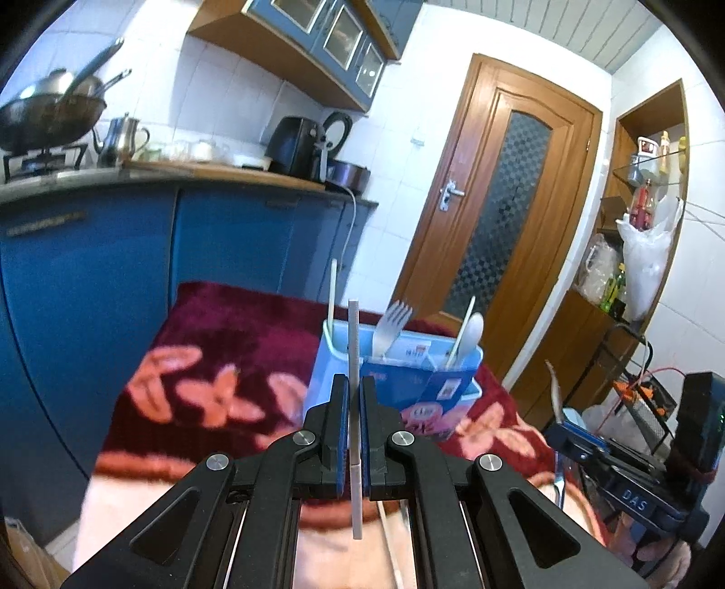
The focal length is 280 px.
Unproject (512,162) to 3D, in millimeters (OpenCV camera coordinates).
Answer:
(843, -799, 1187)

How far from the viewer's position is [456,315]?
1.561 metres

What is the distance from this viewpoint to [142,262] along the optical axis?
16.48 inches

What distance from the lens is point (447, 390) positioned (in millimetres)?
253

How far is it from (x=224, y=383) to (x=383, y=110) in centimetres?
166.1

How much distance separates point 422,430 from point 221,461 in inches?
9.83

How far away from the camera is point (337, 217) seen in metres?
1.185

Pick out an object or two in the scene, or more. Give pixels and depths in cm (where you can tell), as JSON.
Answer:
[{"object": "blue utensil holder", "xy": [449, 390], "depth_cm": 25.5}, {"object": "wok", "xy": [50, 118]}, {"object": "wooden door", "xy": [499, 218], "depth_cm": 131.5}, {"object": "white spoon", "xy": [471, 333], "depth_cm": 31.3}, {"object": "cluttered shelf", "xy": [635, 236]}, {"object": "thin flat grey chopstick", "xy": [354, 345]}]

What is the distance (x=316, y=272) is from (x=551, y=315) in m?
1.273

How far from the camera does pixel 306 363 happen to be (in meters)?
0.375

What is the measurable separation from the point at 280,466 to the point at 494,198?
1.577m

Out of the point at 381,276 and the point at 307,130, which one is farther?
the point at 381,276

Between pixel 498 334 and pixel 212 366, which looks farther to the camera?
pixel 498 334

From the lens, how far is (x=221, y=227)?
0.594m

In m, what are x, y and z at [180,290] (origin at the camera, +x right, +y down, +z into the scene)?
(-0.326, -0.036, 0.446)

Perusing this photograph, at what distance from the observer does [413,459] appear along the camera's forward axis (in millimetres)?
69

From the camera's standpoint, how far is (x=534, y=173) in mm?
1165

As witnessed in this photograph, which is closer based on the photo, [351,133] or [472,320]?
[472,320]
